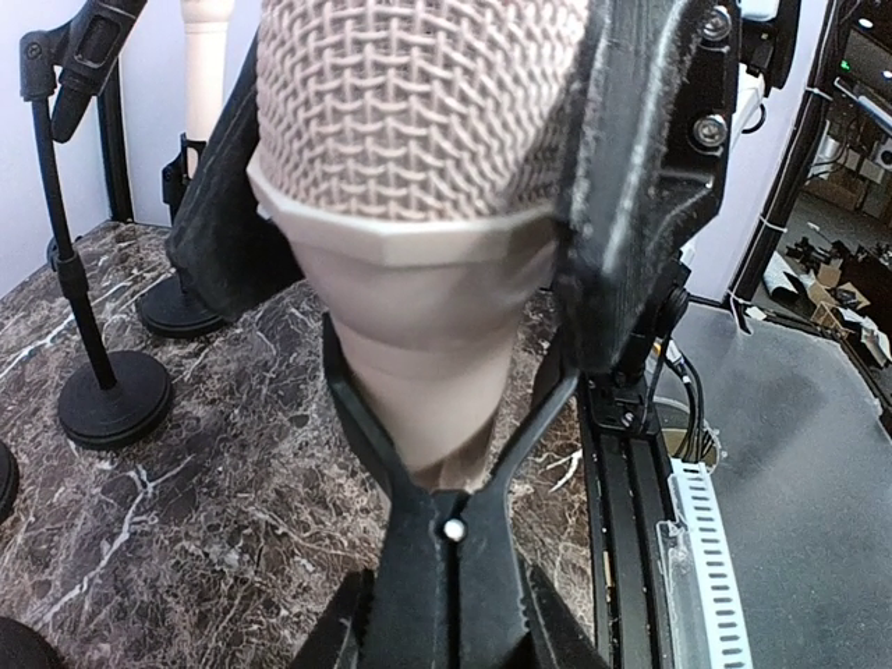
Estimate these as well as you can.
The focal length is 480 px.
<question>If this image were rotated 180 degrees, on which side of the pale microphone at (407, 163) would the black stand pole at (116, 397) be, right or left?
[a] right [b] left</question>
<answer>a</answer>
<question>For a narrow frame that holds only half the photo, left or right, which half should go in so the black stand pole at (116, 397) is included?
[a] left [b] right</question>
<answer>a</answer>
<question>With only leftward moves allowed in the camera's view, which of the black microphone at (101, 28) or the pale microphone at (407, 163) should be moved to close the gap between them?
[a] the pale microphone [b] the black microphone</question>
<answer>a</answer>
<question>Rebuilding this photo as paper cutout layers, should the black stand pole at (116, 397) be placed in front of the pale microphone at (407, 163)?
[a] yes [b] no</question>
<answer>b</answer>
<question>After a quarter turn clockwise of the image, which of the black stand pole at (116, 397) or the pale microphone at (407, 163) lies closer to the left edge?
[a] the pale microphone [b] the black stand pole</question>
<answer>b</answer>
